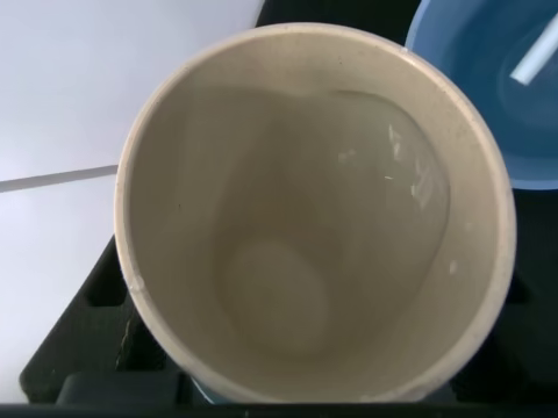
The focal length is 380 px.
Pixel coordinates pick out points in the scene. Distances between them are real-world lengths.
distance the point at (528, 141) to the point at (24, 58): 11.3 inches.
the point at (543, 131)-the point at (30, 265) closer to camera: The point at (543, 131).
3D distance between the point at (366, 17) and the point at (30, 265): 12.2 inches.
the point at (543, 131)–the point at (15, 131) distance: 12.2 inches.
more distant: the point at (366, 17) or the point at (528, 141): The point at (366, 17).
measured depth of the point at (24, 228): 10.6 inches.
